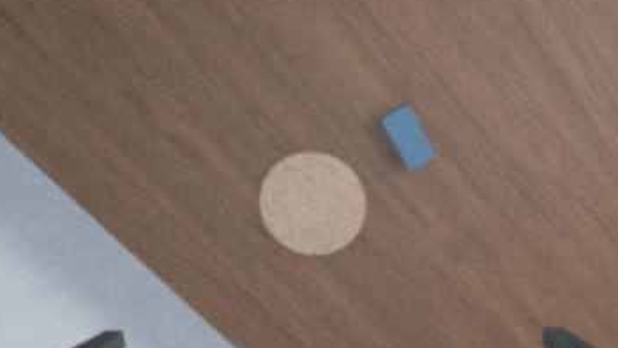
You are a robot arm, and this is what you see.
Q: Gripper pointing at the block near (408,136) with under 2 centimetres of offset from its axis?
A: No.
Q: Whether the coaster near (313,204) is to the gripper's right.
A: No.
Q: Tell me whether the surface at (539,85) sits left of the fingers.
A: No.
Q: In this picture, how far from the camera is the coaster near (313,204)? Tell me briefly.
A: About 40.4 centimetres from the camera.
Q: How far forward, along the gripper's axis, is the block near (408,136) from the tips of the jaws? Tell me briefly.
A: 28.2 centimetres.
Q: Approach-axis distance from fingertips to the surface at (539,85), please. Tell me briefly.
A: Still 30.0 centimetres.
